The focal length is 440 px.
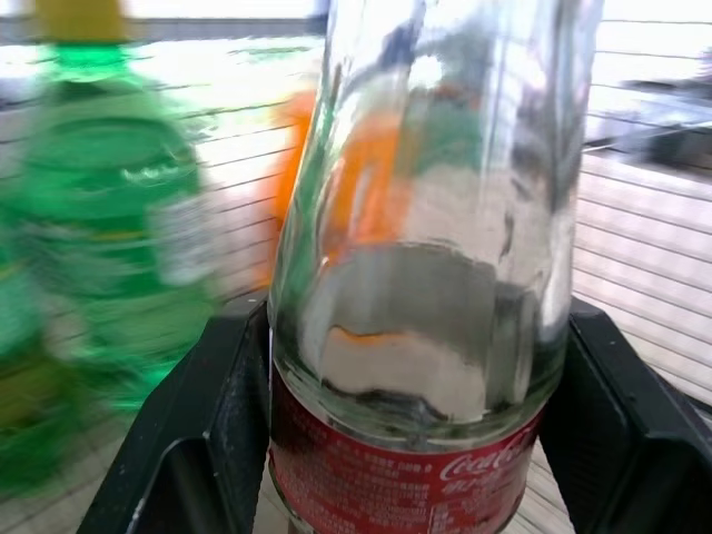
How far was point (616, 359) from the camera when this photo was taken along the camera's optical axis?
0.066 m

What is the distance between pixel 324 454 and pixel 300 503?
0.56 inches

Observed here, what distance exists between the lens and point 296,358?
0.068 m

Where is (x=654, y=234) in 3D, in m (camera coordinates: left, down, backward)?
(-0.267, -0.031, -0.387)

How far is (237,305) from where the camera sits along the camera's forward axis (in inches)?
3.14

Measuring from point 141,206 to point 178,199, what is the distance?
12 mm

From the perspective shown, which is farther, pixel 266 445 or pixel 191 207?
pixel 191 207

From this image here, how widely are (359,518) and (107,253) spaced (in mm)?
114

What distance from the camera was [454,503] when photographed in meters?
0.064

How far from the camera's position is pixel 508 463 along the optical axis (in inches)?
2.65

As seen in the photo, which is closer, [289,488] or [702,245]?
[289,488]

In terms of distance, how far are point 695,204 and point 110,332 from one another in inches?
19.89

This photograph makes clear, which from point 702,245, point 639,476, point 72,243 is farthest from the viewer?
point 702,245

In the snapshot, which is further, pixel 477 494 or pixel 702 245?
pixel 702 245

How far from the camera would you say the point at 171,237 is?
0.479 feet

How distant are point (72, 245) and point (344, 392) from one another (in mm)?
113

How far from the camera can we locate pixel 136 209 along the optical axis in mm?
136

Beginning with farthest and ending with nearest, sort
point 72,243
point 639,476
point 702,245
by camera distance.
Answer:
point 702,245
point 72,243
point 639,476

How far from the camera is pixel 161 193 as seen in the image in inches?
5.49

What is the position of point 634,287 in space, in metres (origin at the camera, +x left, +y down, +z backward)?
(-0.230, 0.015, -0.358)

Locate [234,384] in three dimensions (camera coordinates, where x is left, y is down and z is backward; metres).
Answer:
(0.018, 0.017, -0.065)

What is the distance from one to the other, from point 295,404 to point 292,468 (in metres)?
0.014

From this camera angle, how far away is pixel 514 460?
6.8 cm
